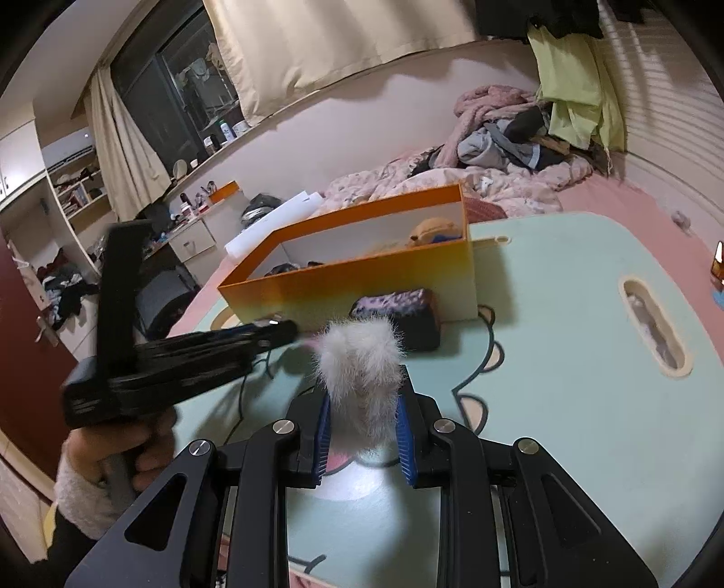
Input: At what distance from the camera does the surface at x=248, y=315 appear?
Output: 0.26 meters
Input: At what distance from the camera does the surface at x=395, y=104 appear?
Output: 1.02 meters
Input: At what distance from the camera does the surface at x=427, y=132 appear?
Output: 1.08 meters
Input: At what distance from the camera does the surface at x=459, y=234 appear?
Output: 0.23 meters
Input: At what distance from the camera does the surface at x=376, y=307 appear?
Output: 0.18 meters
Input: At what distance from the camera does the surface at x=500, y=290 appear?
Output: 0.20 meters
Input: From where this photo was taken, how far away is the surface at x=328, y=84?
Output: 0.97 meters
